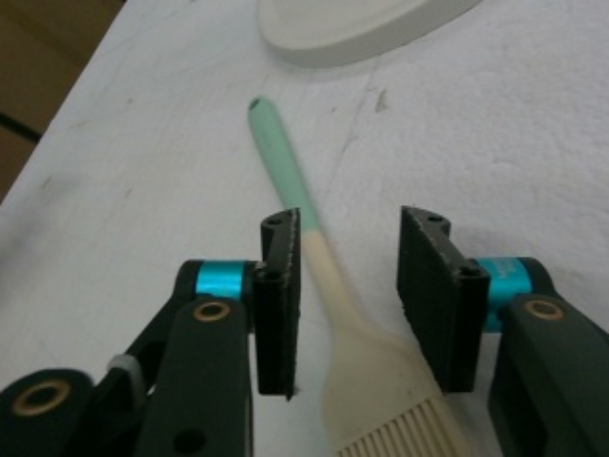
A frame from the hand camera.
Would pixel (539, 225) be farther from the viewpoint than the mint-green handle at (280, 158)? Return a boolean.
false

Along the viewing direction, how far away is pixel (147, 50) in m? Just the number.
0.431

